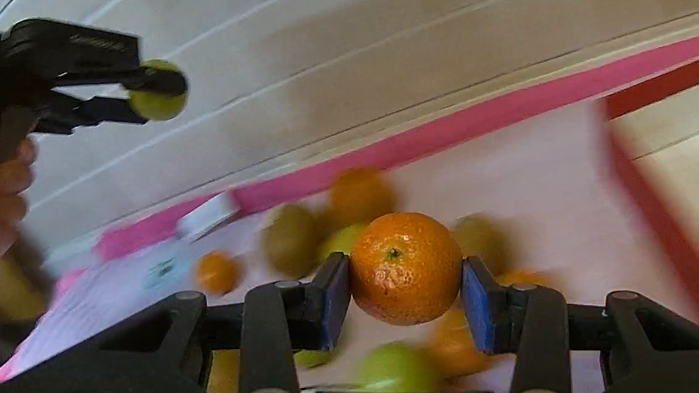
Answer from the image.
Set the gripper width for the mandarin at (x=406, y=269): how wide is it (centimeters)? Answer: About 3.2 centimeters
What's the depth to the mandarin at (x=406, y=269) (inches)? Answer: About 5.0 inches
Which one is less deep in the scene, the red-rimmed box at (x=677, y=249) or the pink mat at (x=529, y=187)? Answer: The red-rimmed box
